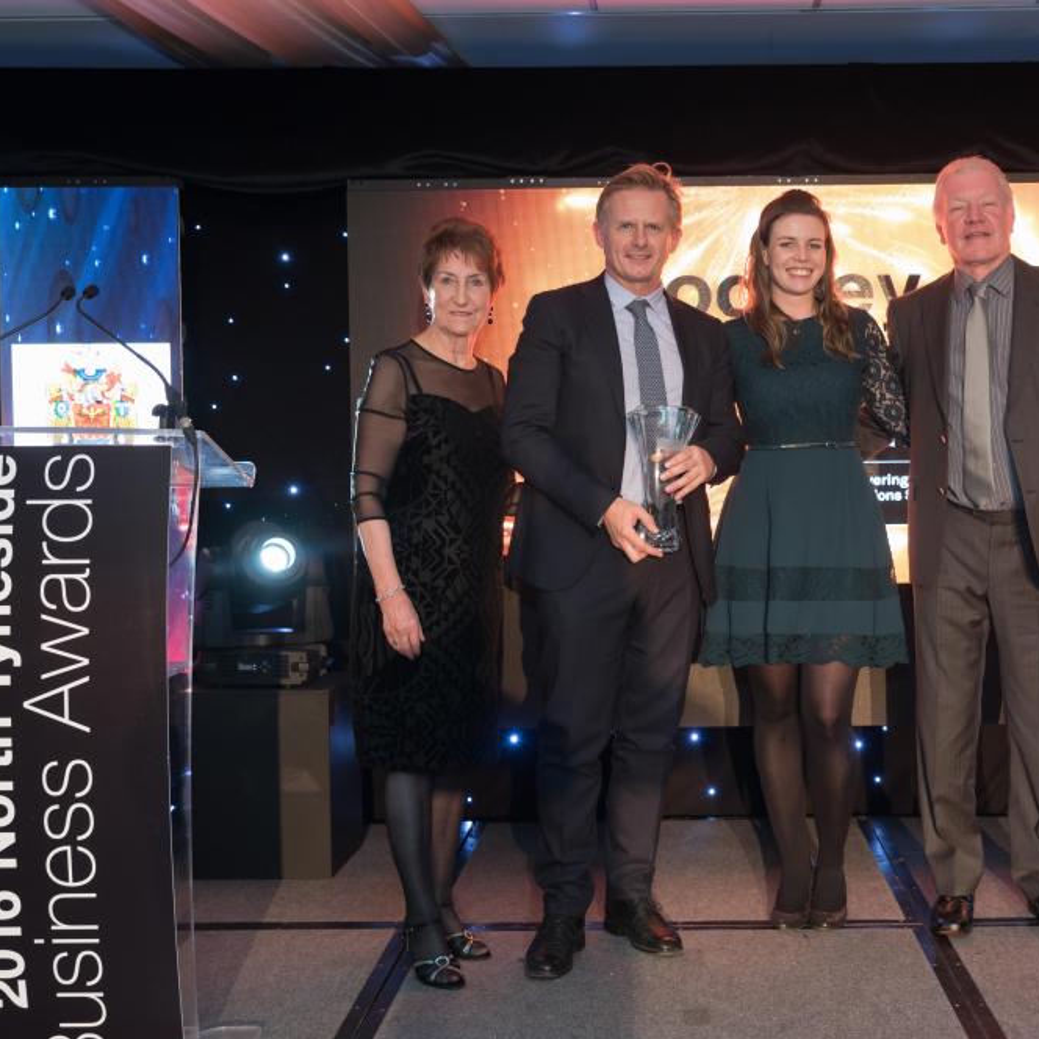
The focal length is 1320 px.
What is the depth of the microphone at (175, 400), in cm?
240.1
